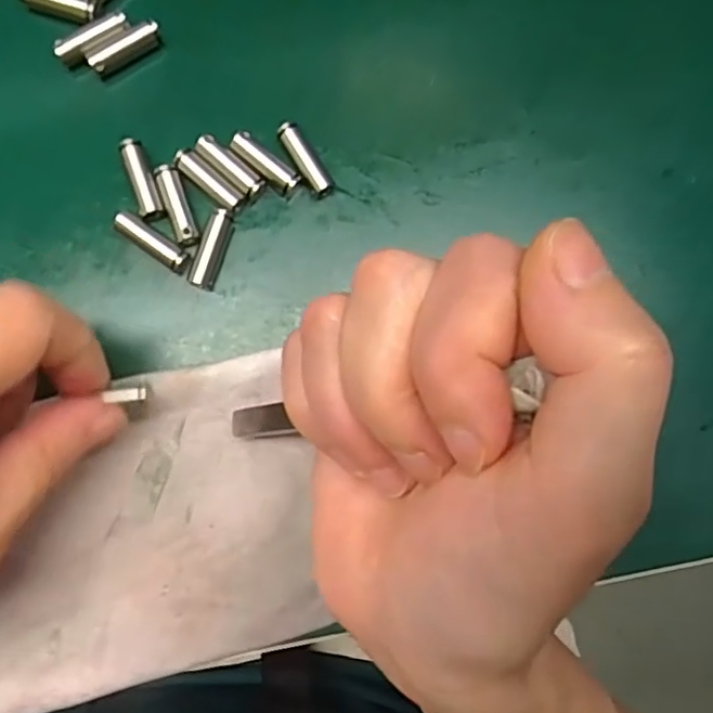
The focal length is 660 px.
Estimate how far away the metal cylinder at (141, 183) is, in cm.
20.6
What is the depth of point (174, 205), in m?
0.203
